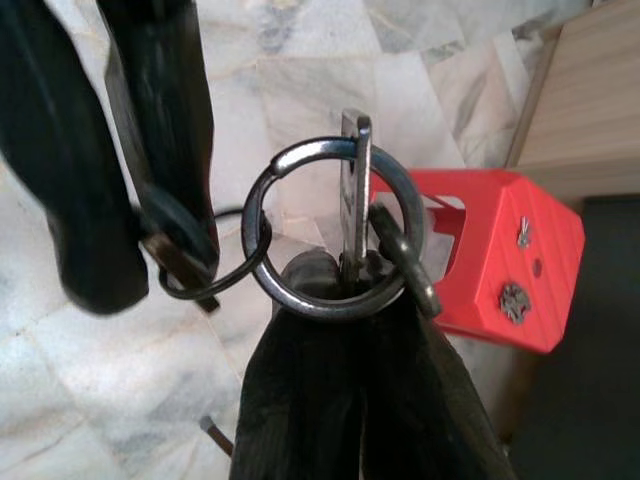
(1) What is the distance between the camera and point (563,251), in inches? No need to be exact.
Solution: 28in
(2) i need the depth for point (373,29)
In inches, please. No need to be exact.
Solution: 41in
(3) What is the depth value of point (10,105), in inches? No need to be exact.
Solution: 3in
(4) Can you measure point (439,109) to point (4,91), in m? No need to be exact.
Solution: 1.21m
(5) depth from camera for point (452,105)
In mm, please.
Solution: 1193mm
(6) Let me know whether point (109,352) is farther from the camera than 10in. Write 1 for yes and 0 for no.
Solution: 1
